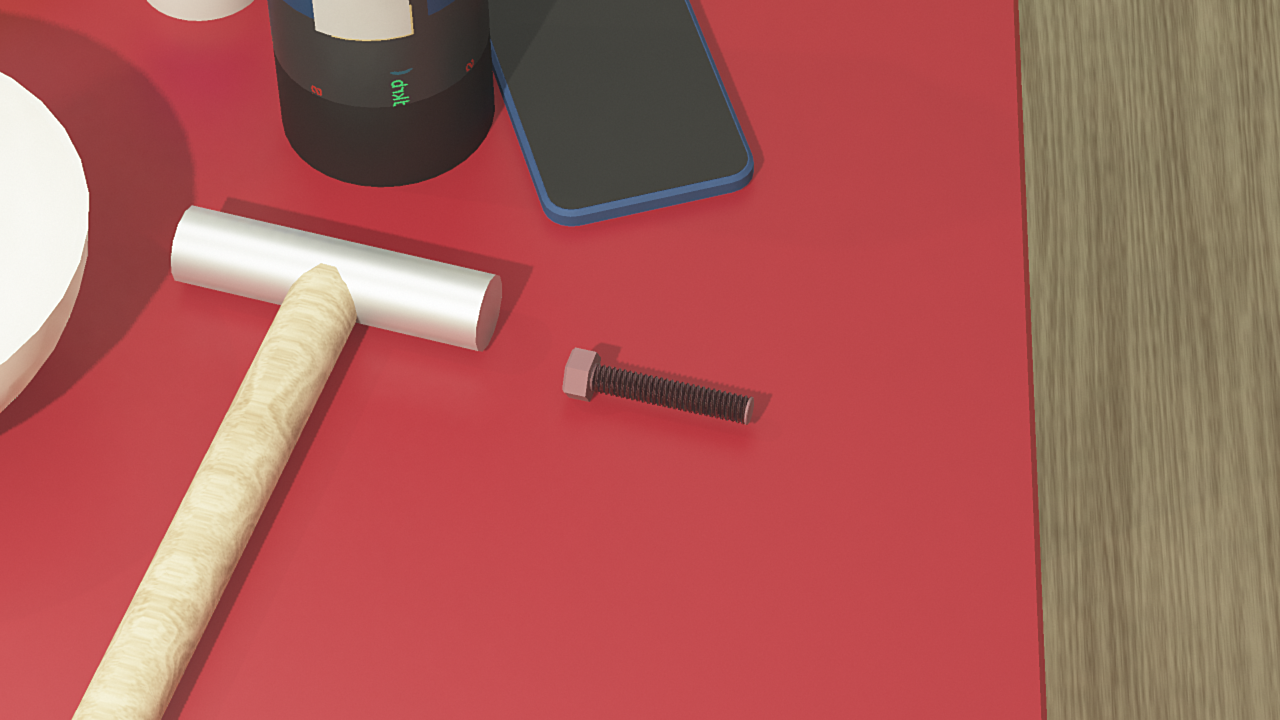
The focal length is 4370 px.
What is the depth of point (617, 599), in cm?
141.0
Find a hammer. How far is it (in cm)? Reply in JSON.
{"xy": [266, 417], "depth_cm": 143.1}
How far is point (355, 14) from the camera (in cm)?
146.9
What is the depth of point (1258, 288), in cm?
273.6
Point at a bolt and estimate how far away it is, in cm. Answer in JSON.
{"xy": [650, 389], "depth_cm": 145.5}
